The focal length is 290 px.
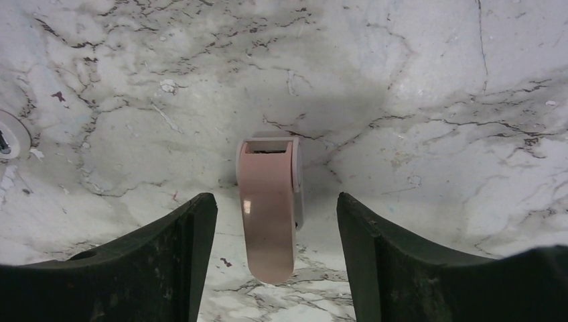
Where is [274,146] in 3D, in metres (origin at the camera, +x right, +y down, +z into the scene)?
(-0.005, -0.007, 0.127)

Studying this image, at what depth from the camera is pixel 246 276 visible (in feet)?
0.670

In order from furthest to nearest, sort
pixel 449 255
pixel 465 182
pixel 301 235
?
pixel 301 235, pixel 465 182, pixel 449 255

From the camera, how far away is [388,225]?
0.320 feet

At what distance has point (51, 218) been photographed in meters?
0.199

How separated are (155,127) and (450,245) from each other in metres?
0.177

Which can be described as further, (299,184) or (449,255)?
(299,184)

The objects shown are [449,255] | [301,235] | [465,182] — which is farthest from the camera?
[301,235]

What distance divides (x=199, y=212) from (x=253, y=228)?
2.5 centimetres

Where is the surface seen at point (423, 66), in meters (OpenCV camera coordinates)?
(0.057, -0.040, 0.120)

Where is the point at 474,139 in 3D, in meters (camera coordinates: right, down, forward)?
(0.087, -0.011, 0.133)

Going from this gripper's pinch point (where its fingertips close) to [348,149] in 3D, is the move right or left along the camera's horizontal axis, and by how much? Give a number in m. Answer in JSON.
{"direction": "right", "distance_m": 0.036}

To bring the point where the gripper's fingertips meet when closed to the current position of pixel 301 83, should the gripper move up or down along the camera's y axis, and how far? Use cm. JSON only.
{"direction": "up", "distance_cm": 5.4}

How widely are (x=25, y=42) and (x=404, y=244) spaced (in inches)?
7.23

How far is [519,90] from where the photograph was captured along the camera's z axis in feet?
0.393

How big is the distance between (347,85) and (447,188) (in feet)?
0.248

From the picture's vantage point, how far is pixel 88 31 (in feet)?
0.424

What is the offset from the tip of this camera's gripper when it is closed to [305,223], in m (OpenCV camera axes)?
(0.017, 0.017, 0.022)

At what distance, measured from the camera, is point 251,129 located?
145mm

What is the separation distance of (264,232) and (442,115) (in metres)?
0.095

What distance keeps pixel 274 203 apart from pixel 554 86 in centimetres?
12.5

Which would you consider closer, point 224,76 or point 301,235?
point 224,76

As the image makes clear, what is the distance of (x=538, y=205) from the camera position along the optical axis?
14.6cm

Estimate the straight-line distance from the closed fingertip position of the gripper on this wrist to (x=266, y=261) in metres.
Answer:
0.030

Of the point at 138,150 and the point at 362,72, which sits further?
the point at 138,150

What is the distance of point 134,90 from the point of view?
0.464 ft

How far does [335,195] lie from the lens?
0.521 feet
